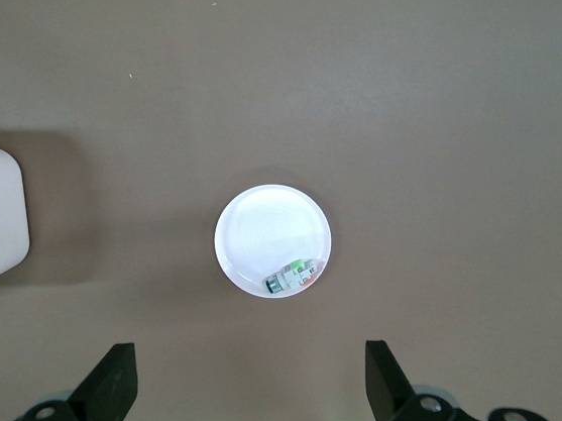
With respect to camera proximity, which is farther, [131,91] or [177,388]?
[177,388]

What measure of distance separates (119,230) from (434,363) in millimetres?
575

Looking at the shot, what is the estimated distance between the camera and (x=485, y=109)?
598 millimetres

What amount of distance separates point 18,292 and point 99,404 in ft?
2.205

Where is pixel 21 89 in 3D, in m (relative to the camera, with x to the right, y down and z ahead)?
(-0.409, -0.191, 0.603)

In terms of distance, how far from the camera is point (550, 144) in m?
0.604

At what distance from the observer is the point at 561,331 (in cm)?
65.3

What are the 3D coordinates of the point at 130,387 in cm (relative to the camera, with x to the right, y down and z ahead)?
(-5.7, 6.7, 14.7)

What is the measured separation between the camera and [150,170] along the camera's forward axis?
62.1 cm

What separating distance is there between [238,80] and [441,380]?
603 mm

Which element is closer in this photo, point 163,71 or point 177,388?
point 163,71

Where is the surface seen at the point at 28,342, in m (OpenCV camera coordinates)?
(-0.441, 0.231, 0.672)

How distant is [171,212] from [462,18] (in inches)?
21.13

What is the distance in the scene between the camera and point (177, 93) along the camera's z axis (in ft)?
1.973

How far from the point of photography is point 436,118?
0.601 metres

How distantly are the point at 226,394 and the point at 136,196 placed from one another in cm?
37.5

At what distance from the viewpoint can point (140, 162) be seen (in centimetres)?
61.9

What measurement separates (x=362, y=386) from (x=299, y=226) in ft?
0.994

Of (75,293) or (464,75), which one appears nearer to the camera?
(464,75)

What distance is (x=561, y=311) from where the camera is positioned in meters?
0.648

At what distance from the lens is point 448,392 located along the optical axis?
26.57 inches
